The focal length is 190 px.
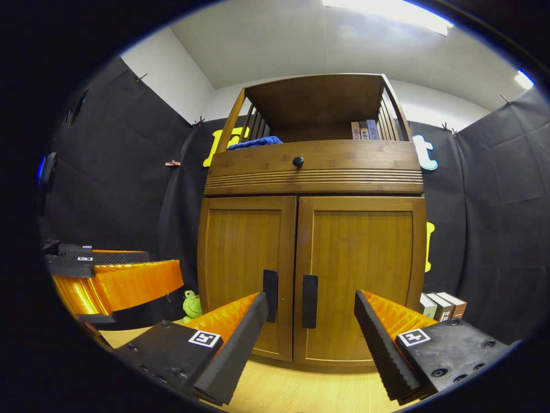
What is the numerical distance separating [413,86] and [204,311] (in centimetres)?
269.0

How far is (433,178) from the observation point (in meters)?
0.750

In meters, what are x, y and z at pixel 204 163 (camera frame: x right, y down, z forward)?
(-0.435, -0.291, 1.024)

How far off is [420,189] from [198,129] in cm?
133.8

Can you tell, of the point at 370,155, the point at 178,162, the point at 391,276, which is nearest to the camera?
the point at 391,276

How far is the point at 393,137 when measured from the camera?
0.490 m

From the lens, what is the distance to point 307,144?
1.407 ft

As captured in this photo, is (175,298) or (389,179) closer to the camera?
(389,179)

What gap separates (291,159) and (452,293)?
123.5cm

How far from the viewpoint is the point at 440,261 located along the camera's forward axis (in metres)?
0.661

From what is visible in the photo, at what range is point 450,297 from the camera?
29.3 cm

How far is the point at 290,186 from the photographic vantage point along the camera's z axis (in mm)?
408

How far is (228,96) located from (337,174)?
6.742 feet

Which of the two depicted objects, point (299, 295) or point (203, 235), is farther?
point (203, 235)

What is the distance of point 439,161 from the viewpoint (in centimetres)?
74.9

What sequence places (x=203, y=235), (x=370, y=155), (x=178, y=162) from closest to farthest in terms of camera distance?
(x=370, y=155)
(x=203, y=235)
(x=178, y=162)

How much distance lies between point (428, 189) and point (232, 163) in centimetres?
99.9

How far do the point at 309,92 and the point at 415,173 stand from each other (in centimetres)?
61.6

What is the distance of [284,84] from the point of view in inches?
24.48

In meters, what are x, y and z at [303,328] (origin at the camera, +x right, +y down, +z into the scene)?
(0.050, 0.312, 0.326)

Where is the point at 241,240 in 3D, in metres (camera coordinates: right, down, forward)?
(-0.081, 0.089, 0.423)

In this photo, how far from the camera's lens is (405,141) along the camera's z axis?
33.9 centimetres
